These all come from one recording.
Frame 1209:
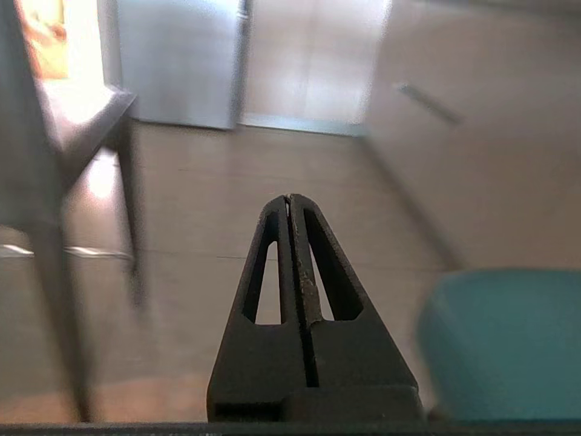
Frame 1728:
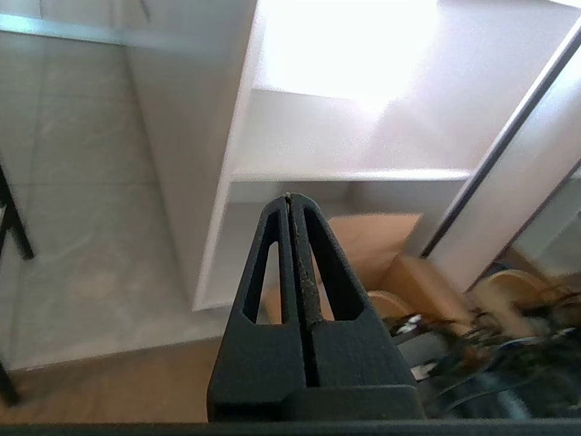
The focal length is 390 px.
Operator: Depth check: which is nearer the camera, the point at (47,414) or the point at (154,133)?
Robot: the point at (47,414)
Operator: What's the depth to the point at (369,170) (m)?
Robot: around 0.76 m
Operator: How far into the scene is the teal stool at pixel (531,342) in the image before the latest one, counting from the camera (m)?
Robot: around 0.27 m
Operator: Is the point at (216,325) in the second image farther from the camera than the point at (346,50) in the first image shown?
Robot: no
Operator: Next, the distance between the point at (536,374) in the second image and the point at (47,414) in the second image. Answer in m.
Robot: around 0.85 m
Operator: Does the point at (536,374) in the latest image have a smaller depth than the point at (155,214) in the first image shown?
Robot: yes
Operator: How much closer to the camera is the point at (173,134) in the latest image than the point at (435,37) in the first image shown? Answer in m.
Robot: 0.60 m
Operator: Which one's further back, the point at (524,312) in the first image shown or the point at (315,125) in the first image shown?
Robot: the point at (315,125) in the first image shown
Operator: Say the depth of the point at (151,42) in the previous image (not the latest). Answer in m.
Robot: around 1.89 m
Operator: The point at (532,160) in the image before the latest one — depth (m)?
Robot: around 1.05 m
